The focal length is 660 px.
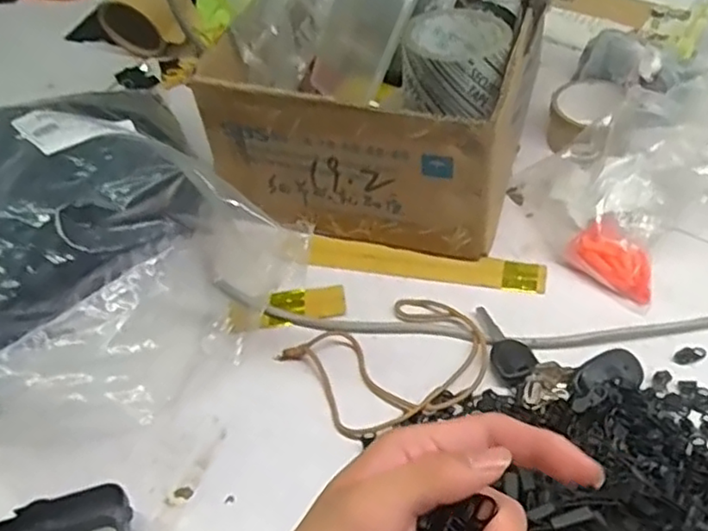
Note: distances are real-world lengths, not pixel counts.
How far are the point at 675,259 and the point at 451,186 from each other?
0.22 m

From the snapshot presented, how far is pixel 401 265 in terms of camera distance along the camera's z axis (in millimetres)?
596

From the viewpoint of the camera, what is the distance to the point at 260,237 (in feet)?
1.91

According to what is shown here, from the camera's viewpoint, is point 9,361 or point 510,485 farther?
point 9,361

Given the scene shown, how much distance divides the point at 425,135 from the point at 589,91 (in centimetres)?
28.0

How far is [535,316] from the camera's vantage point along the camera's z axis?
534 millimetres

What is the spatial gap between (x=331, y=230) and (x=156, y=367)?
19.1 cm

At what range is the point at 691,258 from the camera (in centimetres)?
56.5

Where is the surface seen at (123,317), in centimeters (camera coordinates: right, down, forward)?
(-15.8, 3.6, 47.2)

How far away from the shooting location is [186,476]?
0.47m

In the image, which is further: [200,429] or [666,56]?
[666,56]

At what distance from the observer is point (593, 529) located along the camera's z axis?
0.35 meters

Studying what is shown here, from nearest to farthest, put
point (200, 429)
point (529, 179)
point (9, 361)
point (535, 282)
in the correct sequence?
point (9, 361) < point (200, 429) < point (535, 282) < point (529, 179)

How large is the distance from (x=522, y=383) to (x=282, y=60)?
0.36 metres

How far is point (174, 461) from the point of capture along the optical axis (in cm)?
48.0

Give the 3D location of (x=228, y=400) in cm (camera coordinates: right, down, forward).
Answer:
(-9.5, 10.2, 50.9)

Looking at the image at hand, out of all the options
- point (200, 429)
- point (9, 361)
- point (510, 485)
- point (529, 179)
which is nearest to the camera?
point (510, 485)

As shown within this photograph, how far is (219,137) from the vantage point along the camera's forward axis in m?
0.59

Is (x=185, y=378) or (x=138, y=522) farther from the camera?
(x=185, y=378)

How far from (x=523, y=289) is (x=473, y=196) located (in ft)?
0.31

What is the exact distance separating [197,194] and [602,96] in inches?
17.42

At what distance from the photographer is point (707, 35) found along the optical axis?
31.78 inches

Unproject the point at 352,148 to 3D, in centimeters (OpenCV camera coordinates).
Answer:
(-0.1, -9.4, 53.5)
